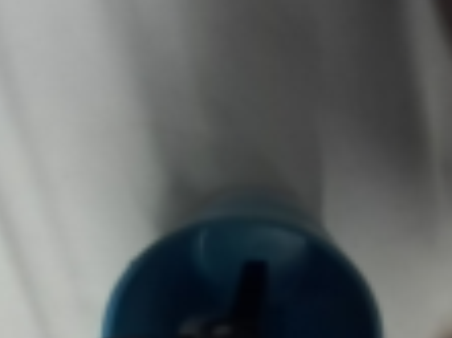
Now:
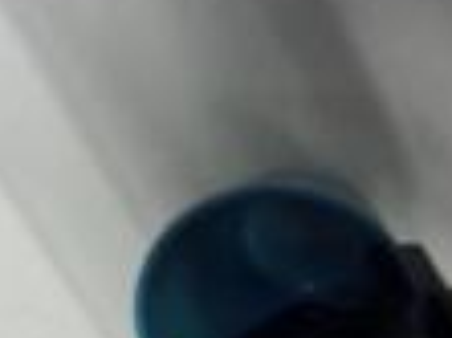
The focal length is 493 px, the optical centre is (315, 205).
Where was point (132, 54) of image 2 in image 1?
[39, 53]
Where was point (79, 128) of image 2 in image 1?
out of view
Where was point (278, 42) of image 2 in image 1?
[194, 85]
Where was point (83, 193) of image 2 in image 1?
out of view
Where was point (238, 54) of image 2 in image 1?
[150, 85]
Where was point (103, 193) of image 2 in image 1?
out of view
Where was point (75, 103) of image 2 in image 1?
out of view
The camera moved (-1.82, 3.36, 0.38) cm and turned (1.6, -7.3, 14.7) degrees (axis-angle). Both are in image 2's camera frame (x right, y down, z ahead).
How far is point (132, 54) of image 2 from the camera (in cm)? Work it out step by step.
Match in image 1: (39, 53)
Lens distortion: small
Corrected for the turn = (39, 53) rotated by (-1.6, 7.3, -14.7) degrees = (92, 139)
Shift in y = 139 - 54 = 85 px
Pixels from centre = 139 - 205 = -66 px
Depth = (focal length * move down - pixels from centre * move ahead) / shift = (493 * 3.36 - (-66) * 0.38) / 85 = (1656.48 - (-25.08)) / 85 = 1681.56 / 85 = 19.8 cm
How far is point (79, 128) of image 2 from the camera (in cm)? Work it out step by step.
Match in image 1: out of view, so can't triangulate
Estimated depth ≈ 20.8 cm
